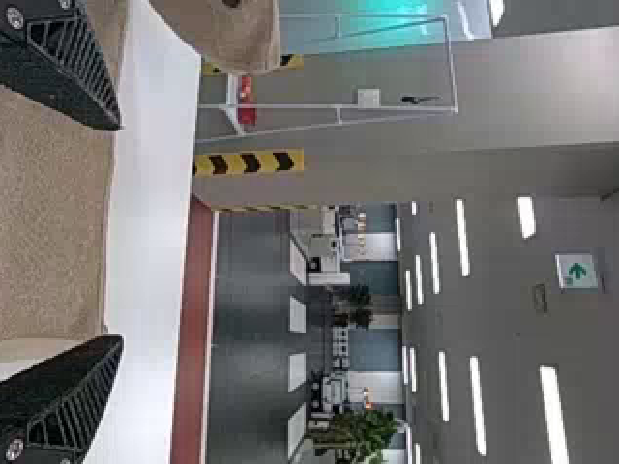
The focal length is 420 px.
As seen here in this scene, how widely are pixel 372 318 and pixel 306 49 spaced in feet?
35.57

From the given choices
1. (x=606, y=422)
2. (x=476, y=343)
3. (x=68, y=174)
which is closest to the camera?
(x=68, y=174)

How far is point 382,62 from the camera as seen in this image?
2.38 meters

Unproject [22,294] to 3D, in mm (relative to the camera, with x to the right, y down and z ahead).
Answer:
(-224, 49, 314)

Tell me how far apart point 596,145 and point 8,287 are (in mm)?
2525

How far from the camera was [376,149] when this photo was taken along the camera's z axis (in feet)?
7.45

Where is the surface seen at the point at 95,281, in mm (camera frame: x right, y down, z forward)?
(-217, 50, 413)

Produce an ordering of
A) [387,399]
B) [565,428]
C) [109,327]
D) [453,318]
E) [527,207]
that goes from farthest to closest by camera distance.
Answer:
[387,399] → [453,318] → [527,207] → [565,428] → [109,327]

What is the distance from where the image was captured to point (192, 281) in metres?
2.78

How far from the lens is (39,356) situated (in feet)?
1.09

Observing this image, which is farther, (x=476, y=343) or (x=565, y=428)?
(x=476, y=343)

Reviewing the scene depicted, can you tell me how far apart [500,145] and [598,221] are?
4.214ft

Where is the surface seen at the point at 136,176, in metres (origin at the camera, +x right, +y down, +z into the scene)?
(-0.217, -0.069, 0.513)

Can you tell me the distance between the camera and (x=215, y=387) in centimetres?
317.8

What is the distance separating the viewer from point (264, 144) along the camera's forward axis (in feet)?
7.70

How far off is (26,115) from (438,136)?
216.4 centimetres

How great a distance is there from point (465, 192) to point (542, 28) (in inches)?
73.33

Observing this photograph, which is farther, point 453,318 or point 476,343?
point 453,318

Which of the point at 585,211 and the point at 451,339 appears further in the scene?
the point at 451,339

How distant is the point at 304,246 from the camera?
8.29 metres

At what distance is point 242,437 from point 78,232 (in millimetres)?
3942

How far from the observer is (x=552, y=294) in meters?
3.62

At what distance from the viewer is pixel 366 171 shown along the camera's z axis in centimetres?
243.1
